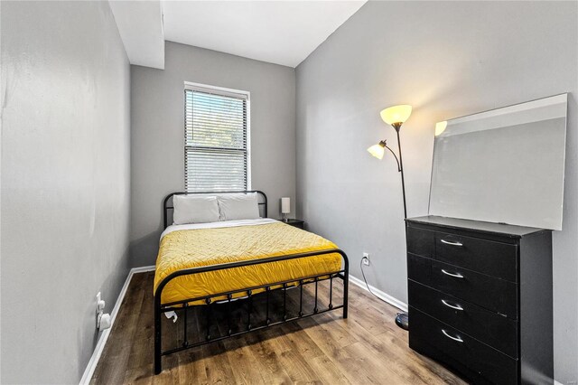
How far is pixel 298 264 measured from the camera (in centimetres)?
202

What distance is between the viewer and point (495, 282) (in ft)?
4.33

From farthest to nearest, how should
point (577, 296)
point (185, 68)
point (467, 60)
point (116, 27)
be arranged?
1. point (185, 68)
2. point (116, 27)
3. point (467, 60)
4. point (577, 296)

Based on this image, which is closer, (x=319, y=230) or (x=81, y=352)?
(x=81, y=352)

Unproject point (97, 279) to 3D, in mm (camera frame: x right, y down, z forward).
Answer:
(-1285, 586, 1726)

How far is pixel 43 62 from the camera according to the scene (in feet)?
3.35

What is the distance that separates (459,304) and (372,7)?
2.79m

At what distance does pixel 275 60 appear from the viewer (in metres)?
3.98

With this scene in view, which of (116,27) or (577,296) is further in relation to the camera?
(116,27)

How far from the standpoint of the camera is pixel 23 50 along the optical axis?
2.87 ft

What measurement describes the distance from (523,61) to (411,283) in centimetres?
153

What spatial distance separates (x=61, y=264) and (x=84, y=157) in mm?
630

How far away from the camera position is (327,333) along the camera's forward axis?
6.43ft

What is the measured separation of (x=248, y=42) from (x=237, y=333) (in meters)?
3.47

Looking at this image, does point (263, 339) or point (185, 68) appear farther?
point (185, 68)

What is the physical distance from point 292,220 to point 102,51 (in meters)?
2.97

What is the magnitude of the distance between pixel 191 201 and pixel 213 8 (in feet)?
7.43

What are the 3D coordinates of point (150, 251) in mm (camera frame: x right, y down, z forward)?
(-1825, 779, 3377)

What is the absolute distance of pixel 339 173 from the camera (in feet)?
10.5

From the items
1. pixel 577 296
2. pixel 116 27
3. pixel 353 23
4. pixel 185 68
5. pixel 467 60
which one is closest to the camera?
pixel 577 296

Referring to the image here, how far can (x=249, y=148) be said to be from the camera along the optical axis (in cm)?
396

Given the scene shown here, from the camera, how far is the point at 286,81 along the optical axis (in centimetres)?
420

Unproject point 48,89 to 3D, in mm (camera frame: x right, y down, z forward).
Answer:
(-983, -419, 1048)
